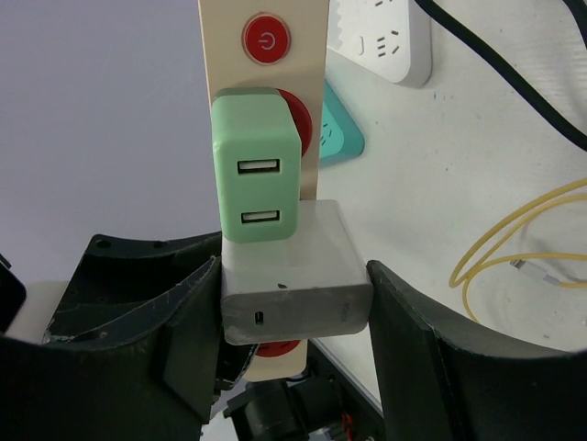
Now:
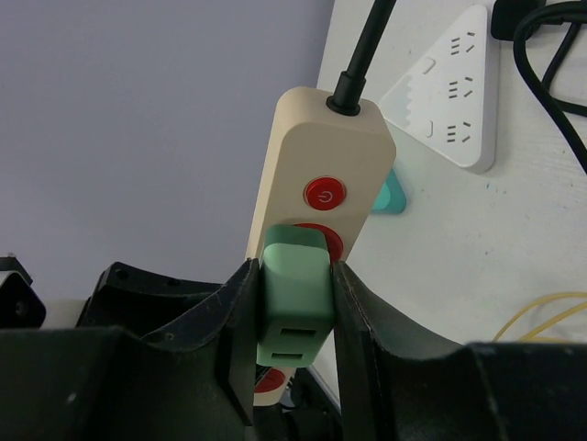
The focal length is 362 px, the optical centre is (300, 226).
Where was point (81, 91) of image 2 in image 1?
[26, 102]
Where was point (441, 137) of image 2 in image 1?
[372, 52]
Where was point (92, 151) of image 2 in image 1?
[53, 161]
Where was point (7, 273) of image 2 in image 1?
moved
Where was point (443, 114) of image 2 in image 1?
[371, 26]
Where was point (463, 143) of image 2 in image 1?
[393, 55]
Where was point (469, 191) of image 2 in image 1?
[418, 108]
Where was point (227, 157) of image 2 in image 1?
[192, 143]
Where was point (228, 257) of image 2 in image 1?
hidden
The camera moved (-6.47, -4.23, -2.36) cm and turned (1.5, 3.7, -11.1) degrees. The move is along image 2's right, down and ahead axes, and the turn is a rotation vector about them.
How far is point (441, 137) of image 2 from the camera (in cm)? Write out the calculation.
In image 1: (372, 52)
Lens distortion: small
Corrected for the turn = (372, 52) rotated by (-1.5, -3.7, 11.1) degrees = (378, 80)
Shift in x = 378 - 441 = -63 px
Pixels from centre = 378 - 300 = 78 px
Depth = (focal length * move right - pixels from centre * move ahead) / shift = (362 * (-6.47) - 78 * (-2.36)) / (-63) = (-2342.14 - (-184.08)) / (-63) = -2158.06 / (-63) = 34.3 cm
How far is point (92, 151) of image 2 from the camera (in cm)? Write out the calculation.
In image 1: (53, 161)
Lens distortion: small
Corrected for the turn = (53, 161) rotated by (-1.5, -3.7, 11.1) degrees = (36, 117)
Shift in x = 36 - 92 = -56 px
Pixels from centre = 36 - 300 = -264 px
Depth = (focal length * move right - pixels from centre * move ahead) / shift = (362 * (-6.47) - (-264) * (-2.36)) / (-56) = (-2342.14 - 623.04) / (-56) = -2965.18 / (-56) = 52.9 cm
